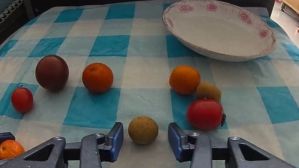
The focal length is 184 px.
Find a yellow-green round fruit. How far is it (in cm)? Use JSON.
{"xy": [143, 129], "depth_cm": 15.2}
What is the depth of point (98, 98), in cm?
19.8
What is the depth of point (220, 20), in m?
0.303
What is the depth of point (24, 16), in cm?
42.1
